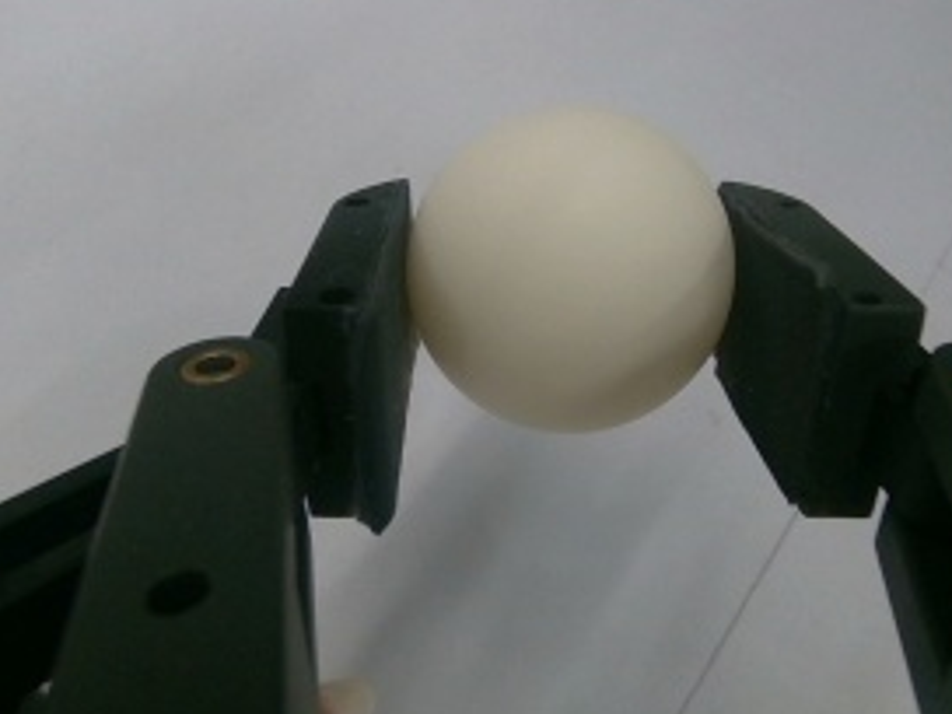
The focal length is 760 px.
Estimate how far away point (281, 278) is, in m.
0.16
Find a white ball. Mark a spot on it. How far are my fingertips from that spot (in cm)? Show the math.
Where the fingertips would meet: pixel (547, 278), depth ≈ 10.8 cm
White ball: pixel (572, 264), depth ≈ 8.5 cm
Forward = object depth - fingertip depth = 8.5 - 10.8 = -2.3 cm
Right of the fingertips ≈ 0.2 cm
Down from the fingertips ≈ -0.1 cm
Total distance = √(forward² + right² + down²) = √((-2.3)² + 0.2² + (-0.1)²) = 2.3 cm
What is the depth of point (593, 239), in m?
0.09
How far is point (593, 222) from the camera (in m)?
0.09
